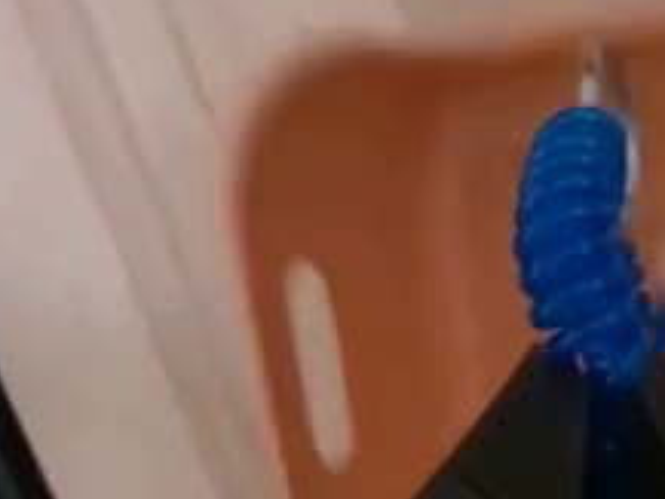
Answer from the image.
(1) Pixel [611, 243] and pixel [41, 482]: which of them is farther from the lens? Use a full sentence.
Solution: In terms of distance to the camera, between pixel [611, 243] and pixel [41, 482] the larger belongs to pixel [41, 482].
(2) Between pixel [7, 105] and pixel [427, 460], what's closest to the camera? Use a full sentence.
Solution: Comparing how far pixel [7, 105] and pixel [427, 460] are from the camera, the nearer is pixel [427, 460].
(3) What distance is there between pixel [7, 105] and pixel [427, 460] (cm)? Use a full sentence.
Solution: Taking depth into account, pixel [7, 105] and pixel [427, 460] are 17.5 cm apart.
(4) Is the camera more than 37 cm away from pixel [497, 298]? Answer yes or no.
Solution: No.
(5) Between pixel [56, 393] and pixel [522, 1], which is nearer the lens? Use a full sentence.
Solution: Of pixel [522, 1] and pixel [56, 393], the camera is closer to pixel [522, 1].
